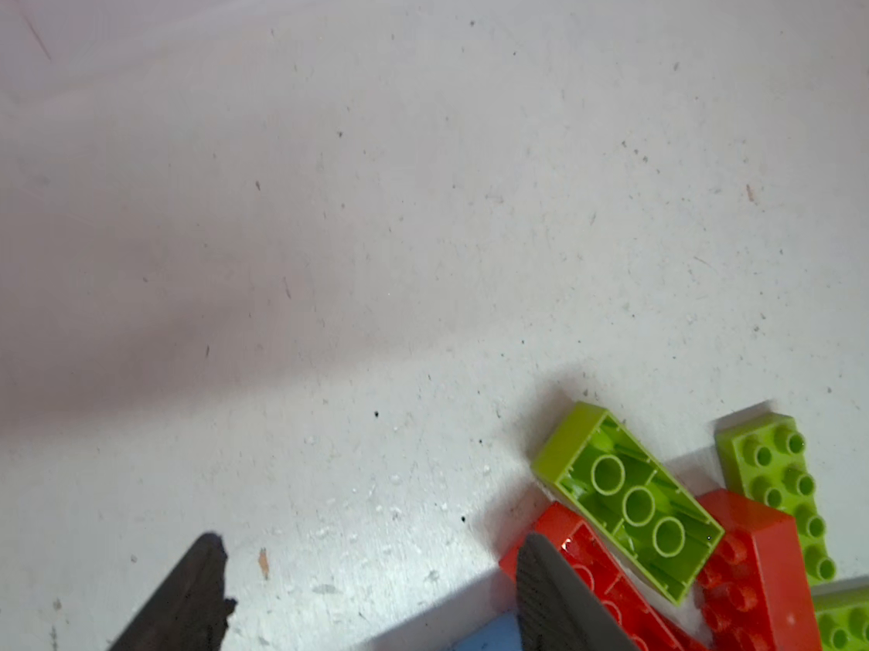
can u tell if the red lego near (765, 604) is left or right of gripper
right
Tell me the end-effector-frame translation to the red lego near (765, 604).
right: 14.0 centimeters, down: 9.2 centimeters and forward: 5.1 centimeters
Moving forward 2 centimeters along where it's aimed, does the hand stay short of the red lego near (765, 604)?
yep
